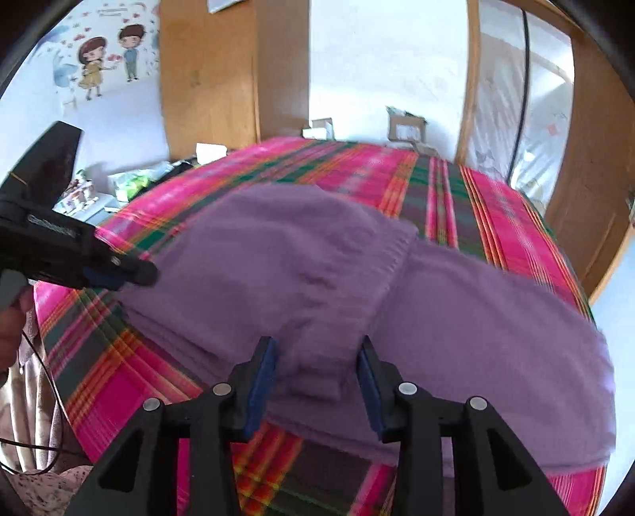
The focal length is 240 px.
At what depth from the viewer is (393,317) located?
15.1cm

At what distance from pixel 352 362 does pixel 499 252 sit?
24.8cm

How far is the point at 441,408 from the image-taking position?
0.214 feet

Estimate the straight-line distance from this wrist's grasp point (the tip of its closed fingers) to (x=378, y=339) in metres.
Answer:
0.04

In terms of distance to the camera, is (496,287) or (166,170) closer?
(496,287)

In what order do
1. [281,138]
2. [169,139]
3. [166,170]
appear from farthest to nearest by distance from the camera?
[169,139] → [166,170] → [281,138]

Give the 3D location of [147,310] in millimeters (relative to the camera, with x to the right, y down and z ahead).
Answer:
(-117, 23, 140)

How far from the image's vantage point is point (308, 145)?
22.03 inches

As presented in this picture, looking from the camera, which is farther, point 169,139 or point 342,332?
point 169,139

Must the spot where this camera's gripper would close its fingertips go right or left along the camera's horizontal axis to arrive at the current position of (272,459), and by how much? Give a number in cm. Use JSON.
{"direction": "left", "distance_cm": 2.2}

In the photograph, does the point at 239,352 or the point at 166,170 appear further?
the point at 166,170

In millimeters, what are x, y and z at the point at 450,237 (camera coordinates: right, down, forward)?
(156, -47, 246)

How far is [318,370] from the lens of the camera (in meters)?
0.11

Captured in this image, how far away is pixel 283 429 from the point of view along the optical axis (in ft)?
0.35

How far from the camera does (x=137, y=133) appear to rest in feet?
3.34

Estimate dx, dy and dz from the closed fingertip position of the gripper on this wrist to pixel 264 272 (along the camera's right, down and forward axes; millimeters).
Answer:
(-34, -41, 27)

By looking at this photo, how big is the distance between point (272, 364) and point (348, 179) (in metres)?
0.34

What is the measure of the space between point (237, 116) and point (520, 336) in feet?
4.28

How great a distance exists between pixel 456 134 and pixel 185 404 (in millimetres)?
1545

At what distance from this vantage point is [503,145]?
42.36 inches

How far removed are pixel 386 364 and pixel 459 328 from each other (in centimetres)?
9.0

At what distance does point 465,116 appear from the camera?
93.0cm

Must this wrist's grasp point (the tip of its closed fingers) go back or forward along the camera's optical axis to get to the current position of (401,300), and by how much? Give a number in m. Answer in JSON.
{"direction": "forward", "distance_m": 0.031}

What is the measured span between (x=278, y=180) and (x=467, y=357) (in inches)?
13.62

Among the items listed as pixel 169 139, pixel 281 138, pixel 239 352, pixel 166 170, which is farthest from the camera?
pixel 169 139

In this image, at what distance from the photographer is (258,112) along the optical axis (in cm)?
93.8

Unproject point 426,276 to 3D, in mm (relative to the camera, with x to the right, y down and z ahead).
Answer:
(87, -2, 177)
